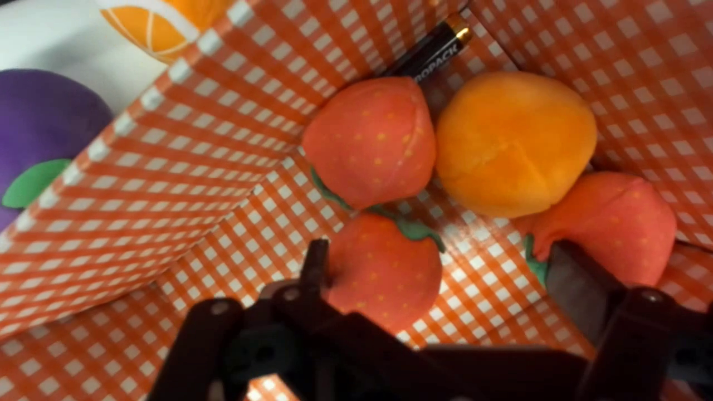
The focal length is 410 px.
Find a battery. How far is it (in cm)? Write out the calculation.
Position in the image: (437, 50)
Endpoints: (417, 43), (438, 67)
Size in the image = sqrt((438 - 417)**2 + (67 - 43)**2) = 32 px
Physical size ~ 1.4 cm
Depth = focal length * physical size / size in the image = 410 * 1.4 / 32 = 17.9 cm
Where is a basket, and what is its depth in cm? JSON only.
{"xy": [184, 184], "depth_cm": 15.0}
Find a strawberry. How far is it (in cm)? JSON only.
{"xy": [387, 275], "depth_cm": 15.4}
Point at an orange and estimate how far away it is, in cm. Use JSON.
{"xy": [515, 145], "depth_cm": 14.1}
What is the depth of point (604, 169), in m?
0.174
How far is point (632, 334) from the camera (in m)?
0.092
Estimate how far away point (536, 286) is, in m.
0.199
